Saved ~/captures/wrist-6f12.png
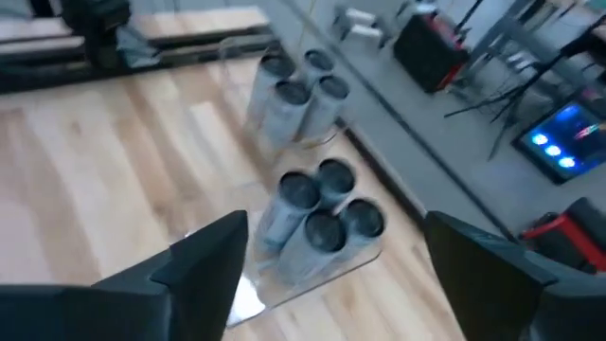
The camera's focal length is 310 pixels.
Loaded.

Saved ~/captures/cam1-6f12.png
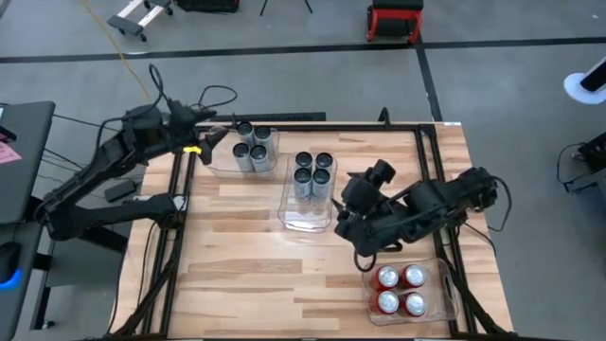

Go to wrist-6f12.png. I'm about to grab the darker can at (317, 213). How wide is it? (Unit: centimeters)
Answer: 5.2 cm
